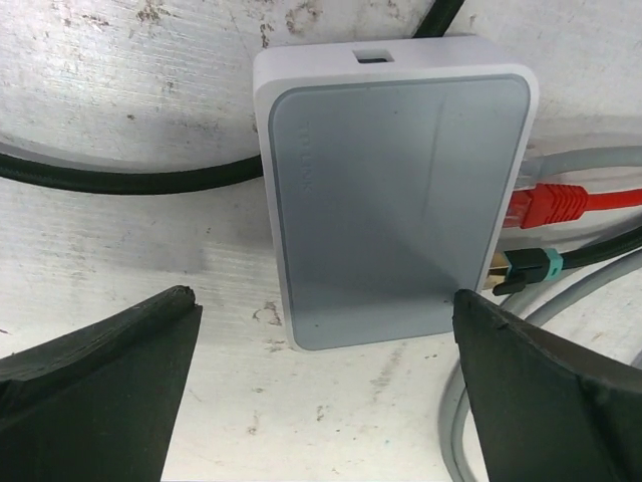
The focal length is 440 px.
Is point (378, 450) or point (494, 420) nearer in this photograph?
point (494, 420)

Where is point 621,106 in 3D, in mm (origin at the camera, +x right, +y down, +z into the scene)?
(99, -44, 139)

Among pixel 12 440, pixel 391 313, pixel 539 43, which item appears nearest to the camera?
pixel 12 440

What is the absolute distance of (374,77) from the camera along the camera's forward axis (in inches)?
3.91

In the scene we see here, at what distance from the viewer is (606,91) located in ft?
0.443

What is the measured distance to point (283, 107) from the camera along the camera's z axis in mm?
100

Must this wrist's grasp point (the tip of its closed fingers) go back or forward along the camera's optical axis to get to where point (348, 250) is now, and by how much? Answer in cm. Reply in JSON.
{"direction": "back", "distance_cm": 2.0}

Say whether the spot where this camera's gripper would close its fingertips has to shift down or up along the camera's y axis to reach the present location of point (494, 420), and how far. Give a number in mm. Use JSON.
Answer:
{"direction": "down", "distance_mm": 26}

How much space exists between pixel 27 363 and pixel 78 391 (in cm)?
1.1

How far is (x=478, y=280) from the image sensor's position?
146mm

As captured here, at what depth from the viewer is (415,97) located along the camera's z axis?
0.102 meters

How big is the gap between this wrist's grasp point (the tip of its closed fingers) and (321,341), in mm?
19

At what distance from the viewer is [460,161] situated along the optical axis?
11.4cm

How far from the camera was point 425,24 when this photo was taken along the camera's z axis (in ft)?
0.386

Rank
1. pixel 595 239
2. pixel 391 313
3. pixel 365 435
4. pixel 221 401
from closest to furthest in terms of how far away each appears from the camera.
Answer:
pixel 391 313
pixel 595 239
pixel 221 401
pixel 365 435

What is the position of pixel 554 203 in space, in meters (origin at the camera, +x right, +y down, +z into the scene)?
(0.080, -0.013, 0.146)

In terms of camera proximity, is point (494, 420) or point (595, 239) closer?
point (494, 420)

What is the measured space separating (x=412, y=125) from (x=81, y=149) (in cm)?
9.8

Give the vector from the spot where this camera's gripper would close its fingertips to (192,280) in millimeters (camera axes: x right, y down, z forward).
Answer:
(-50, -4, 18)

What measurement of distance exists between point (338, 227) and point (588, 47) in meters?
0.093

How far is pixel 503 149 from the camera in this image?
0.113 m

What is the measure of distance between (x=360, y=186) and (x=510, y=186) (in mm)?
43

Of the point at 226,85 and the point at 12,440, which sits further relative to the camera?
the point at 226,85

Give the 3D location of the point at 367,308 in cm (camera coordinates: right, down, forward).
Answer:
(1.6, 2.3, 14.8)

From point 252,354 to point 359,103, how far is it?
132 millimetres

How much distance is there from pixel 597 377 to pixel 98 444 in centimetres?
9.8

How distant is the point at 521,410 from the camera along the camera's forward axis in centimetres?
8.9
